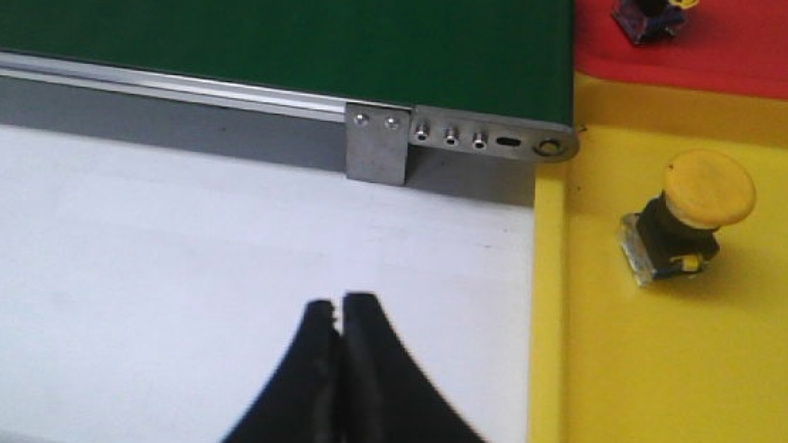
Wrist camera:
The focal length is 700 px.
Q1. Does the yellow tray near [662, 412] appear somewhere other than right of the photo's centre?
A1. no

Q2. Which side of centre would the yellow tray near [662, 412] appear on in a copy of this photo wrongly mirrored left-to-right twice, left or right?
A2. right

